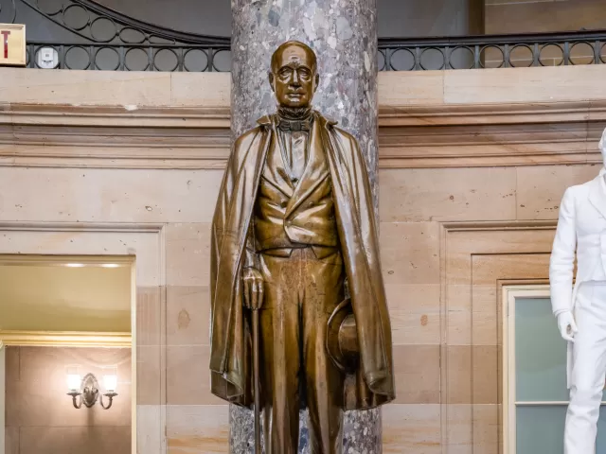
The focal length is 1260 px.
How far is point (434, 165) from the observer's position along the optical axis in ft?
28.3

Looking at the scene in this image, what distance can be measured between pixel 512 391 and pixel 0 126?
12.7ft

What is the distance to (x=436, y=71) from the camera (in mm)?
8594

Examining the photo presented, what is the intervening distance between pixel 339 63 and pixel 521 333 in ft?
7.96

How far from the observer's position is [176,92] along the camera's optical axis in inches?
339

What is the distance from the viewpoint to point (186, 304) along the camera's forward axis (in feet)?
27.9

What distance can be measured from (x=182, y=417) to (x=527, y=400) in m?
2.31

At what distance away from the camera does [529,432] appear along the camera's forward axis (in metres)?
8.41

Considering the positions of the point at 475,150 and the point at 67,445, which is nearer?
the point at 475,150

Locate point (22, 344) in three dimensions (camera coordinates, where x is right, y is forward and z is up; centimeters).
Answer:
(-256, 1153, -108)

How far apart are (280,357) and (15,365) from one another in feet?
23.0

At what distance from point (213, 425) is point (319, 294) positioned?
3.55m

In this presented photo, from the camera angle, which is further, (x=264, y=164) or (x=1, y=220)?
(x=1, y=220)

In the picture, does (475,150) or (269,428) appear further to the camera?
(475,150)

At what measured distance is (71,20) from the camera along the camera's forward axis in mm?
10500

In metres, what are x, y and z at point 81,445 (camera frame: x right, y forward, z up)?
(-2.03, 11.61, -2.01)

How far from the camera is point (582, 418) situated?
23.2 ft

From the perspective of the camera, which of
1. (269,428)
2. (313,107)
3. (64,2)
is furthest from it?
(64,2)

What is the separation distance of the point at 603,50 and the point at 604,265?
4.19 metres

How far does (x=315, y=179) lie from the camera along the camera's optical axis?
5188mm

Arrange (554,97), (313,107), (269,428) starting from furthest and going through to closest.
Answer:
(554,97) > (313,107) > (269,428)

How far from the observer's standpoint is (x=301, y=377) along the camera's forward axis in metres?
5.12

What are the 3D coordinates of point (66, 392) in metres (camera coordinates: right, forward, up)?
(-2.17, 11.62, -1.52)
